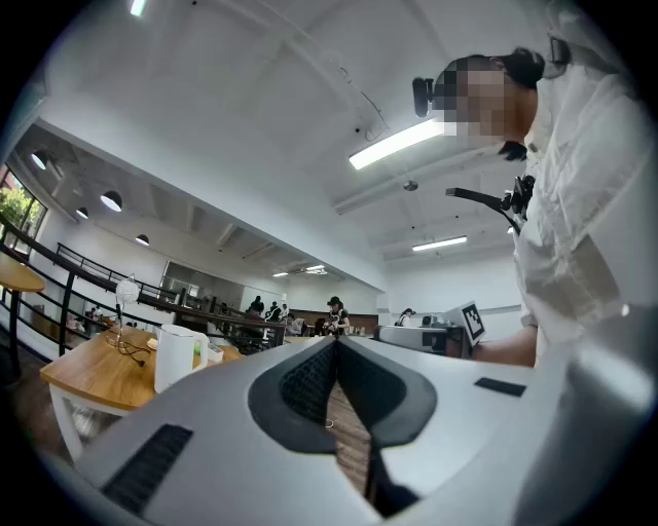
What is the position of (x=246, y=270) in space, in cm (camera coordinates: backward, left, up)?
(-629.5, 371.2, -38.2)

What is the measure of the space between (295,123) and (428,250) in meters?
4.405

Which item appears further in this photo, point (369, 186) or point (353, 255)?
point (353, 255)

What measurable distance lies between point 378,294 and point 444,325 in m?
4.992

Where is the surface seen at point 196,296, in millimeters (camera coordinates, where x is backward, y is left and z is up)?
(-5106, 5471, -1406)

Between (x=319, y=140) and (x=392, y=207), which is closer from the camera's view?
(x=319, y=140)

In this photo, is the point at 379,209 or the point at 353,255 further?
the point at 353,255

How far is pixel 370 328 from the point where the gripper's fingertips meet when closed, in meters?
5.355

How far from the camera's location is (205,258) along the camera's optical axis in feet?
17.726

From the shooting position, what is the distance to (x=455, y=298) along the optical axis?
3.590 m

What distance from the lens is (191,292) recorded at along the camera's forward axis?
4.971 m

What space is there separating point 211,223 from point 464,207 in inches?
293.28

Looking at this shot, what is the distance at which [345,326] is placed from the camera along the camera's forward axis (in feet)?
8.960

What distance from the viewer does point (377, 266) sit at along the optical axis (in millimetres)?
4567

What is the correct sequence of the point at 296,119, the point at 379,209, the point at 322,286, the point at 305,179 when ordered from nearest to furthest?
the point at 296,119, the point at 305,179, the point at 379,209, the point at 322,286

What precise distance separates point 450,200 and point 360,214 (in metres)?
1.990

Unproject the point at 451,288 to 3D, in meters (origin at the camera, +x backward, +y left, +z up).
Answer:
(-3.737, -3.409, -0.744)

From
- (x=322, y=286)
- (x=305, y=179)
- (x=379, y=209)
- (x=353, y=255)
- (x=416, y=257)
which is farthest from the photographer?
(x=322, y=286)

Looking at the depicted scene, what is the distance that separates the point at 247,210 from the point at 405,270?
15.137 feet

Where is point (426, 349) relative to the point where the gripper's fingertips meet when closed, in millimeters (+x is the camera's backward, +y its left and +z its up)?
(-76, -128, -73)

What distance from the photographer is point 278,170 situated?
2.369m

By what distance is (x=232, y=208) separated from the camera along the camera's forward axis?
1726 millimetres

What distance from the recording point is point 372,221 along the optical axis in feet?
12.138

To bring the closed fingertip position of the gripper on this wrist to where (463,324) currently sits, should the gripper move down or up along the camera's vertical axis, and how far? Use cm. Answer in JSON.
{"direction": "down", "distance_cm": 4.2}

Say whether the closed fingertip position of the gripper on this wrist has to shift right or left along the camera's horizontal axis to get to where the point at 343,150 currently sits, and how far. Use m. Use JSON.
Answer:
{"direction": "right", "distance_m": 0.203}

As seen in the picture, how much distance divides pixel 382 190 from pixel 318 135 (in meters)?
1.529

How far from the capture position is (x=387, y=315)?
4628 mm
